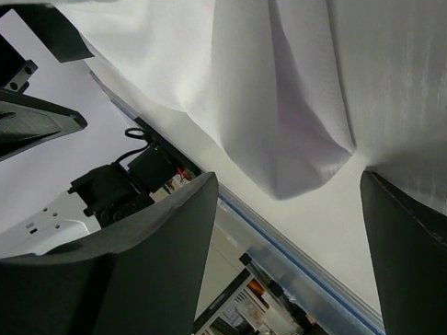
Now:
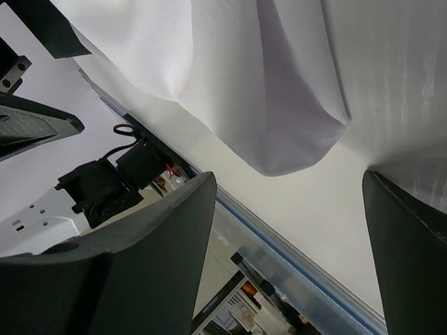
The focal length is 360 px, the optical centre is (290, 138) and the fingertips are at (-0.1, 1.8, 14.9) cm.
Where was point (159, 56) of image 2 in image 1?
[172, 73]
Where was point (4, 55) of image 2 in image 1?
[11, 59]
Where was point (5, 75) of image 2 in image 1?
[12, 79]
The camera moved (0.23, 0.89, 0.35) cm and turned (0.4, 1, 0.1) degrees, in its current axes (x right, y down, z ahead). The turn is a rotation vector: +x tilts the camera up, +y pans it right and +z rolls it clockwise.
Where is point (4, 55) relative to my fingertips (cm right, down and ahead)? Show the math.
In image 1: (11, 59)
Lens distortion: small
Corrected for the turn = (11, 59) rotated by (-0.4, -1, -0.1) degrees = (1, 61)
Parallax in y = 61 − 55 = 6 px, too small to triangulate
Depth by eye ≈ 27.2 cm
Right of the camera ≈ -22.0 cm
Down from the camera ≈ -6.3 cm
From the fingertips = (right, down, depth) − fingertips = (-22.0, -6.3, 27.2) − (-0.1, 1.8, 14.9) = (-21.9, -8.1, 12.3) cm
Is that point where the fingertips would close? no
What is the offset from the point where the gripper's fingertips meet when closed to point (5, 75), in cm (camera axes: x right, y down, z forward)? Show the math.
In image 1: (12, 79)
Lens distortion: small
Corrected for the turn = (12, 79) rotated by (-0.4, -1, -0.1) degrees = (2, 81)
Parallax in y = 81 − 75 = 6 px, too small to triangulate
Depth by eye ≈ 26.4 cm
Right of the camera ≈ -21.2 cm
Down from the camera ≈ -4.6 cm
From the fingertips = (right, down, depth) − fingertips = (-21.2, -4.6, 26.4) − (-0.1, 1.8, 14.9) = (-21.1, -6.4, 11.5) cm
Is that point where the fingertips would close? no
